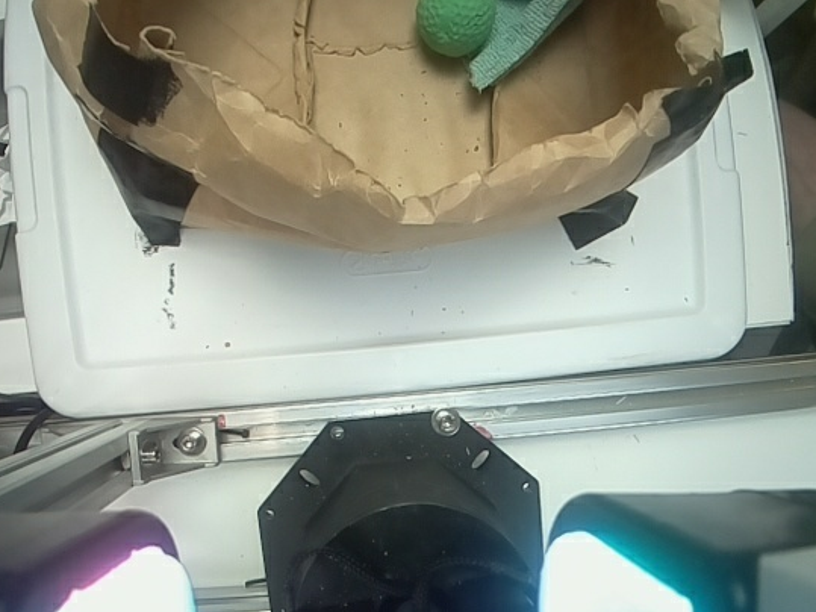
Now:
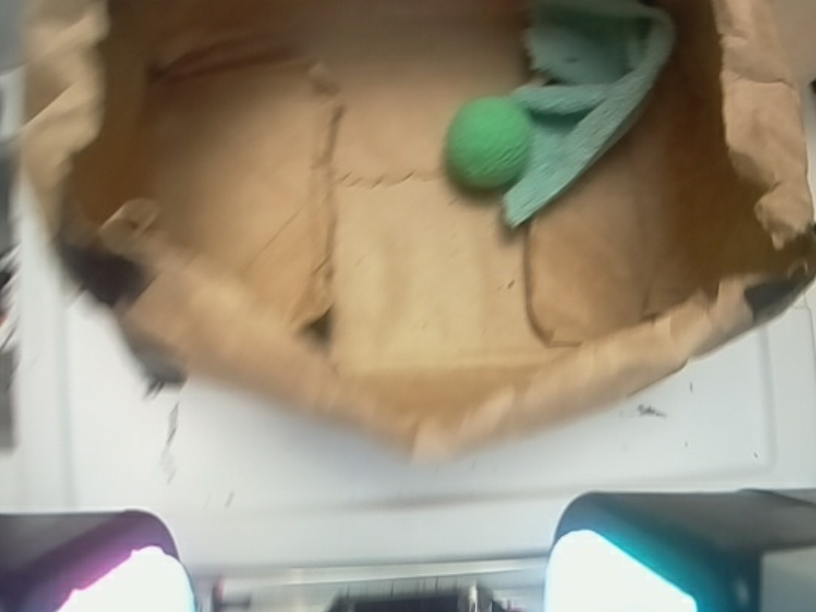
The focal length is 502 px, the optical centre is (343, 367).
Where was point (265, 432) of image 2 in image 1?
[258, 281]
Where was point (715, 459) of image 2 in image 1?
[652, 302]
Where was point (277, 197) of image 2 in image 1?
[260, 65]
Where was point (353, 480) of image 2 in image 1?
[339, 322]
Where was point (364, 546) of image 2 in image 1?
[349, 378]
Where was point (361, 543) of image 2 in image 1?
[347, 375]
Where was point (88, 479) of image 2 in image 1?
[95, 330]
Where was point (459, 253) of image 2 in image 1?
[430, 119]
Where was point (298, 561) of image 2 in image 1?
[292, 393]
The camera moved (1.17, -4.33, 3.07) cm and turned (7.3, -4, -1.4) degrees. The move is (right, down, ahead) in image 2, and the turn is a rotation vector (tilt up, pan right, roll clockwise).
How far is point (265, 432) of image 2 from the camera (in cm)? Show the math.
Match in image 1: (258, 281)
Lens distortion: small
Corrected for the turn = (258, 281) rotated by (-7.3, 4, 1.4) degrees = (296, 345)
Disparity in y = 345 - 432 = -87 px
Pixels from centre = 345 - 367 = -22 px
Depth = (focal length * move down - pixels from centre * move ahead) / disparity = (502 * (-4.33) - (-22) * 3.07) / (-87) = (-2173.66 - (-67.54)) / (-87) = -2106.12 / (-87) = 24.2 cm
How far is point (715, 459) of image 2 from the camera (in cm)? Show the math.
Match in image 1: (652, 302)
Lens distortion: too large to triangulate
Depth: about 23.5 cm
